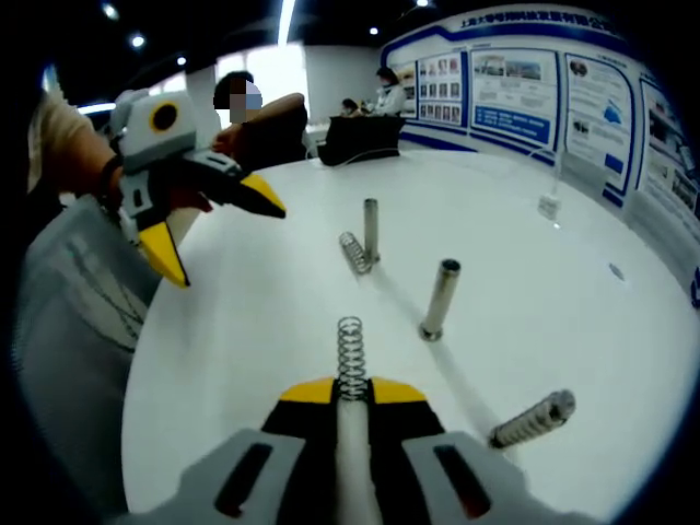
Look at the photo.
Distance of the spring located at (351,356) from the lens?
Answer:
Measured from the camera, the spring located at (351,356) is 13.4 cm away.
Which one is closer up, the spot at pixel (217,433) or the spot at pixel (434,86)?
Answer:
Of the two, the spot at pixel (217,433) and the spot at pixel (434,86), the one nearest the camera is the spot at pixel (217,433).
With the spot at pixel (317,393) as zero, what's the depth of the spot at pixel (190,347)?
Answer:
The range offset of the spot at pixel (190,347) beyond the spot at pixel (317,393) is 5.5 cm.
